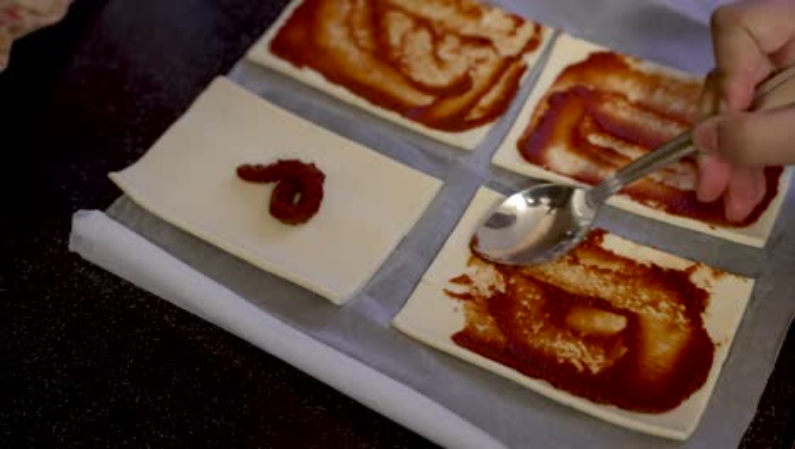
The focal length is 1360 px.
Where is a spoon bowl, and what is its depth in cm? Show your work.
Pixel: (535, 225)
Opposite edges: (473, 249), (592, 206)
Span in the image = sqrt((592 - 473)**2 + (249 - 206)**2) = 127 px
Real span ~ 5.2 cm
Depth = focal length * real span / span in the image = 1360 * 5.2 / 127 = 55.7 cm
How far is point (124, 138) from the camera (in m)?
0.599
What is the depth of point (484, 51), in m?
0.631
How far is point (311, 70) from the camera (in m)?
0.621
